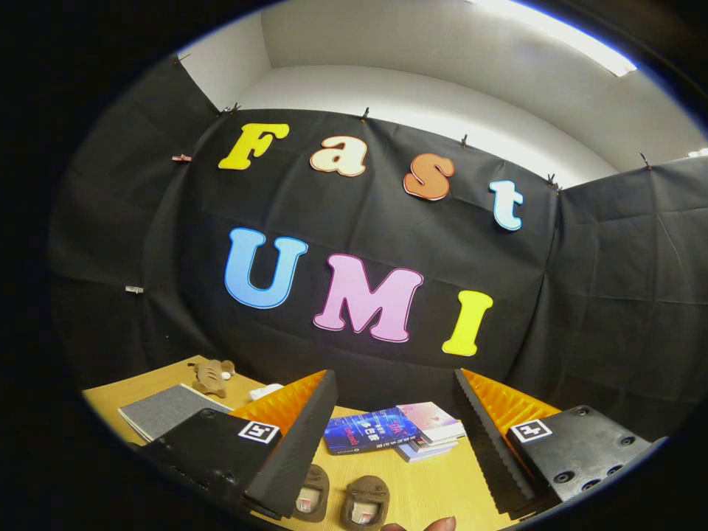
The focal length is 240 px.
further back: the small brown plush toy at <213, 377> or the blue-covered book at <371, 431> = The small brown plush toy.
camera-to-spot at <571, 208> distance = 88.1 cm.
the spot at <557, 378> camera range = 65.7 cm.
spatial distance the small brown plush toy at <213, 377> to the blue-covered book at <371, 431> = 57.5 cm.
the spot at <341, 305> distance from lens = 91.1 cm.
3D distance between the spot at <486, 314> and the spot at <434, 226> = 50.2 cm.
spatial distance the spot at <528, 223> to the spot at <341, 305> = 100.8 cm.
deeper object, the spot at <538, 124> vs the spot at <528, 223> = The spot at <538, 124>.
